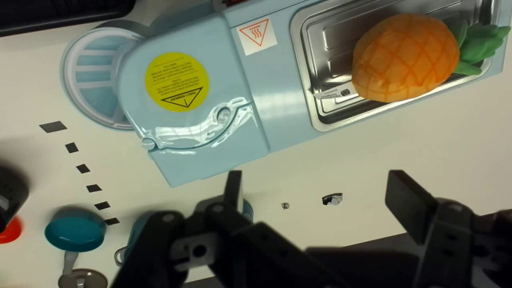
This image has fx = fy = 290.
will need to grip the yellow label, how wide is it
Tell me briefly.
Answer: My estimate is 6.5 cm.
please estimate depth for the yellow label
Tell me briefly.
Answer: About 30.7 cm.
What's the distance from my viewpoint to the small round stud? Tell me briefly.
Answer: It's 34.1 cm away.
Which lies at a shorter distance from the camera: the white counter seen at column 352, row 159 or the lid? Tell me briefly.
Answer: The lid is in front.
